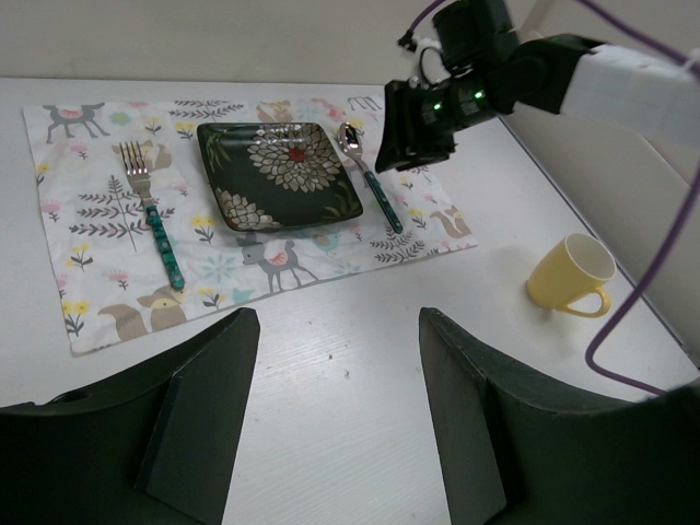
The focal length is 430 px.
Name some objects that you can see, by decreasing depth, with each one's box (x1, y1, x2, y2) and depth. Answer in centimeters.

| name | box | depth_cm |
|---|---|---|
| spoon with green handle | [337, 122, 404, 234] | 68.0 |
| yellow mug | [527, 233, 616, 317] | 59.4 |
| black floral square plate | [197, 122, 363, 232] | 59.0 |
| fork with green handle | [119, 142, 185, 291] | 52.9 |
| white animal print placemat | [24, 97, 476, 353] | 44.5 |

